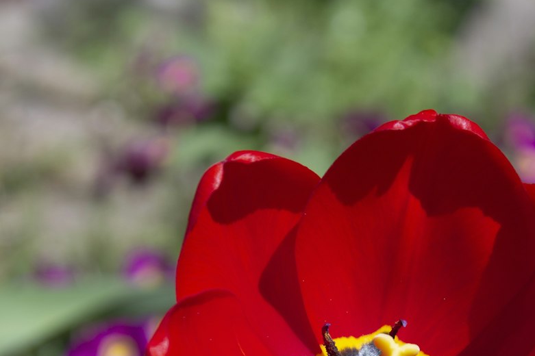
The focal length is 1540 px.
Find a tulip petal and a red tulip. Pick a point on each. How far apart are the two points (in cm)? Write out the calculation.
Tulip petal: pixel (417, 234), depth ≈ 30.6 cm
Red tulip: pixel (347, 311), depth ≈ 31.7 cm
Gap across the image ≈ 2.0 cm
Depth gap = 31.7 − 30.6 = 1.1 cm
Distance = √(gap across the image² + depth gap²) = √(2.0² + 1.1²) = 2.3 cm
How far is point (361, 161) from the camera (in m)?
0.30
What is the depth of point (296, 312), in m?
0.31
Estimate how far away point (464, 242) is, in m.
0.30
